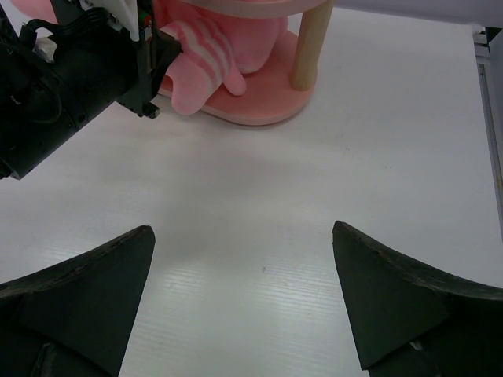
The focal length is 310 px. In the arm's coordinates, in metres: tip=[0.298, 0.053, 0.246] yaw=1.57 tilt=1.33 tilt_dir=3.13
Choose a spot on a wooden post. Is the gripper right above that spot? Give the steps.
Wooden post: pixel (315, 19)
Spot straight below the gripper: (247, 295)
Offset right in the image ≈ 0.075 m
Offset up in the image ≈ 0.257 m
Image right, in the arm's axes = (cos(yaw), sin(yaw)) = (cos(1.57), sin(1.57)) = (0.001, 1.000)
Image up, in the arm's axes = (-sin(yaw), cos(yaw)) = (-1.000, 0.001)
Move = offset right × image right + offset up × image up = 0.075 × (0.001, 1.000) + 0.257 × (-1.000, 0.001) = (-0.257, 0.075) m
New position = tip + move = (0.298, 0.053) + (-0.257, 0.075) = (0.041, 0.128) m
Distance to move = √((-0.257)² + 0.075²) = 0.268 m
Lined up (within 0.02 m)? 0.268 ≥ 0.02, so no
